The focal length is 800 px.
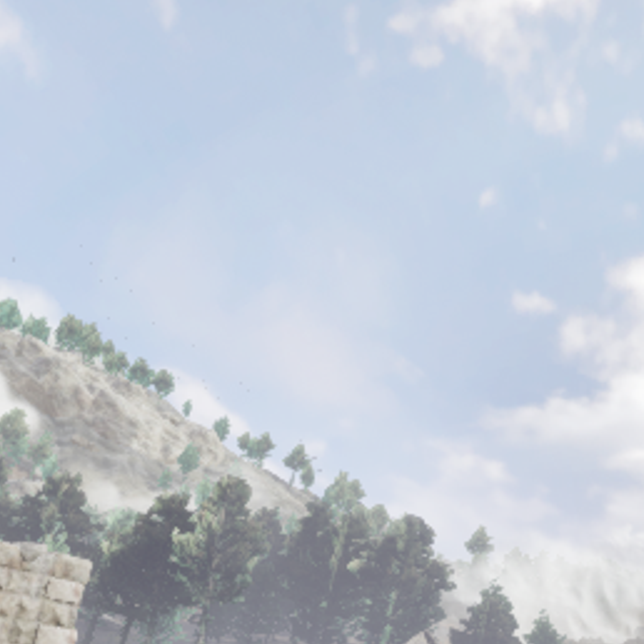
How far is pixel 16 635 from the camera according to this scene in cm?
1374

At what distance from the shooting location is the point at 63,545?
190ft

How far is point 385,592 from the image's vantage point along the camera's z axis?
230 ft

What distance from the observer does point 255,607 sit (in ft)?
228

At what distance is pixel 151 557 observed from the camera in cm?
5047

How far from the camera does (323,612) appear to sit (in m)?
67.5

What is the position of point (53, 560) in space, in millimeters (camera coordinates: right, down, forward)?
(-5014, 4611, 14508)

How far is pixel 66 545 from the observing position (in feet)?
191

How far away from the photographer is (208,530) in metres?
50.5

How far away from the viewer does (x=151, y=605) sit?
49381 mm
